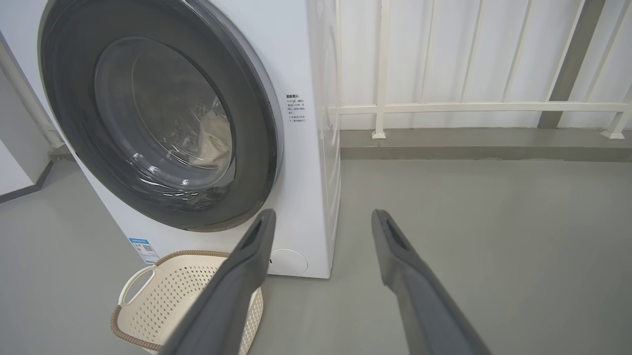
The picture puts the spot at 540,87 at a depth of 41.6 inches.
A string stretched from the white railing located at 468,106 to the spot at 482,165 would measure 10.9 inches.
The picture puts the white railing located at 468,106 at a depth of 42.8 inches.
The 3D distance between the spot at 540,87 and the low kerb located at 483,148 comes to 14.4 inches.
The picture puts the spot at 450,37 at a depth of 39.6 inches.
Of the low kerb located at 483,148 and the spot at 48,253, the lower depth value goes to the spot at 48,253.
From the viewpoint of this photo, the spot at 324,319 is 21.3 inches away.
